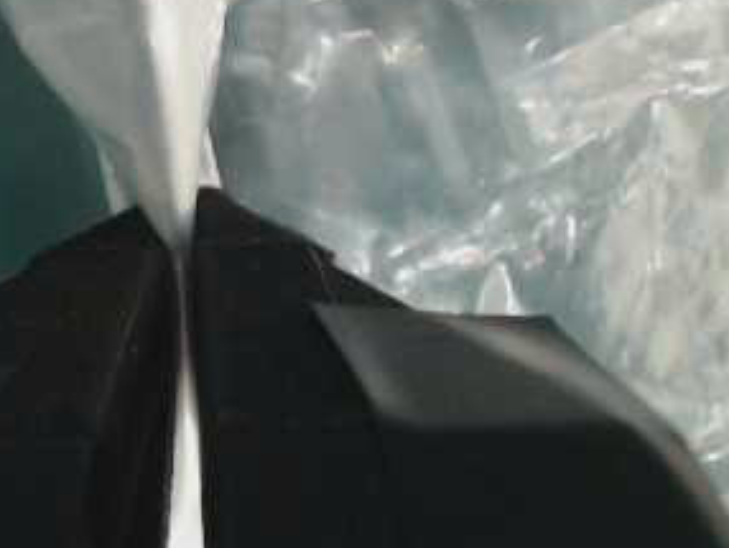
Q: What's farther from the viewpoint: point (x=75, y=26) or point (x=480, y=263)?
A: point (x=480, y=263)
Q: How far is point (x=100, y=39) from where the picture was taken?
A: 6.4 inches
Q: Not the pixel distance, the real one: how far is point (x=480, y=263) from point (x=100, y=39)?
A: 2.3 inches
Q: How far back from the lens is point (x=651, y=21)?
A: 7.9 inches
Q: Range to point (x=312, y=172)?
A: 7.2 inches
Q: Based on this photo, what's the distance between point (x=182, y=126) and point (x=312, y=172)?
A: 1.0 inches
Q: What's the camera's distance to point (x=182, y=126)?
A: 6.4 inches
